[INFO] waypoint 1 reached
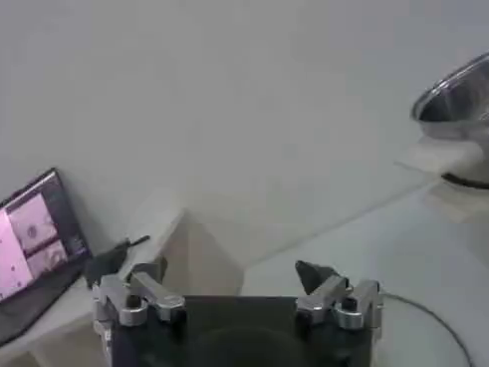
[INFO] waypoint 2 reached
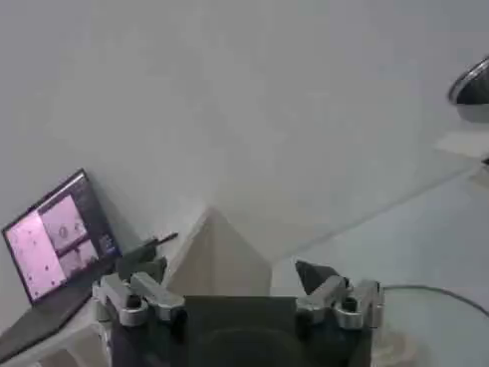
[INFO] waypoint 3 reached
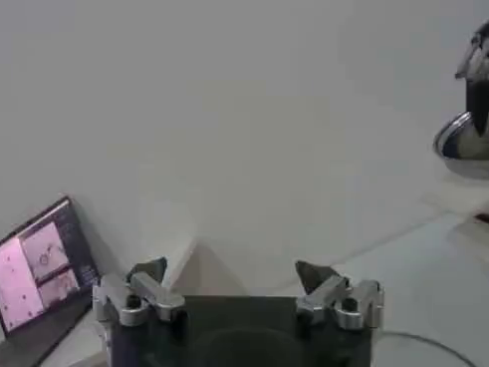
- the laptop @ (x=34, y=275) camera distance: 80 cm.
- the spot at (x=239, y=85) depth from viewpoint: 67 cm.
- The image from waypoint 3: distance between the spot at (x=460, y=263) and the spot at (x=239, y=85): 50 cm.
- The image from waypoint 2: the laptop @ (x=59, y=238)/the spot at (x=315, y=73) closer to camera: The spot at (x=315, y=73).
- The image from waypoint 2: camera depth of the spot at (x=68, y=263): 83 cm.
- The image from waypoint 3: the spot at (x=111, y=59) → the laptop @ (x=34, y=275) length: 58 cm.
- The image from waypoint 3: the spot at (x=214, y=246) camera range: 77 cm.
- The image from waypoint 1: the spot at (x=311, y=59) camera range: 65 cm.
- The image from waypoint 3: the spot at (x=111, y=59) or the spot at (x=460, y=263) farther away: The spot at (x=111, y=59).
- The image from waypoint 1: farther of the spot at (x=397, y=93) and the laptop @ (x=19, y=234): The laptop @ (x=19, y=234).
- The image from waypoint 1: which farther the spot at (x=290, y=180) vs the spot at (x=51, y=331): The spot at (x=290, y=180).
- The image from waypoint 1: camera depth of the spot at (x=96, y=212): 81 cm.
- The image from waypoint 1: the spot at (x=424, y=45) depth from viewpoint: 63 cm.
